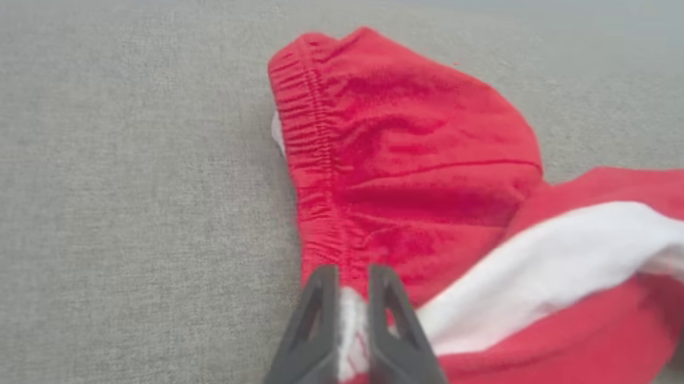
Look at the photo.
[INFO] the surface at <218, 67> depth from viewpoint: 25.6 centimeters.
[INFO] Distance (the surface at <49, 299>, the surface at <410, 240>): 11.8 centimeters.
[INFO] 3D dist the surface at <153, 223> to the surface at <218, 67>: 11.0 centimeters.
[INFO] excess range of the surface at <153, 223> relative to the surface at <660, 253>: 4.6 centimeters.
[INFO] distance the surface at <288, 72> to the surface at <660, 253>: 14.0 centimeters.
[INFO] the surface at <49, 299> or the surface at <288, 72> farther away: The surface at <288, 72>.
